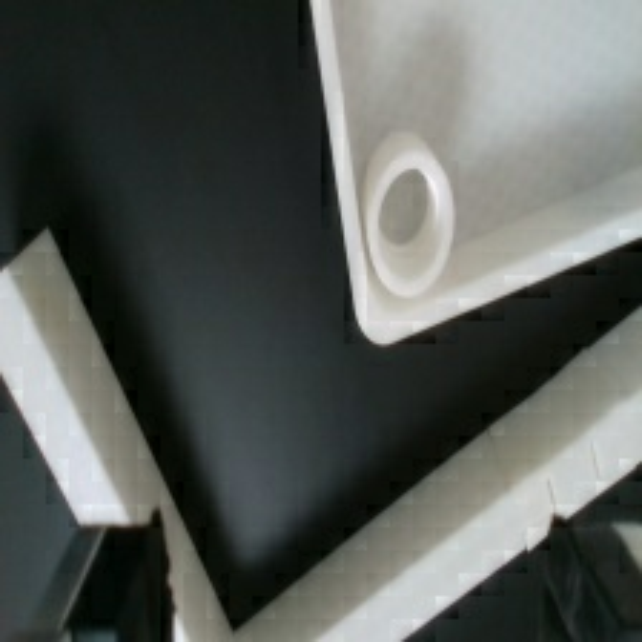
(1) What is the distance between the camera and the surface at (50, 47)? A rough figure will do. Answer in a sentence.
Solution: Its depth is about 185 mm.
(2) How much distance separates the camera from the surface at (580, 153)? A rough figure will do. Answer in a sentence.
Solution: Its depth is about 196 mm.
(3) How far does the surface at (90, 73) lie from the point of view of this shot? A rough figure will do. Tell me briefly.
Solution: Roughly 188 mm from the viewpoint.
(4) Quick one: depth of the surface at (67, 179)? A rough figure will do. Answer in a sentence.
Solution: The depth is 197 mm.
